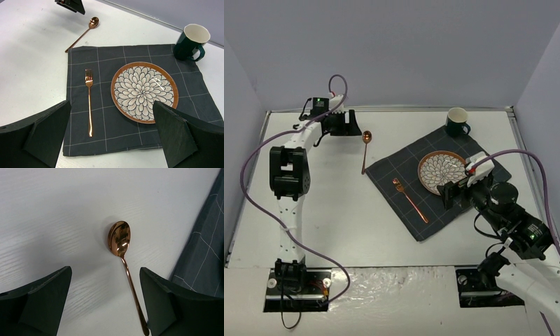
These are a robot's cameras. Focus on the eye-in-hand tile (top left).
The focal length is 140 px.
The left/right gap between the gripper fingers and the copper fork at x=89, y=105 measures 6.6 centimetres to the left.
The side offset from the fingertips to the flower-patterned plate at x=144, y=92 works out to 10.6 centimetres to the right.
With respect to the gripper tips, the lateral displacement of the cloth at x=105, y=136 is 1.6 centimetres to the left.
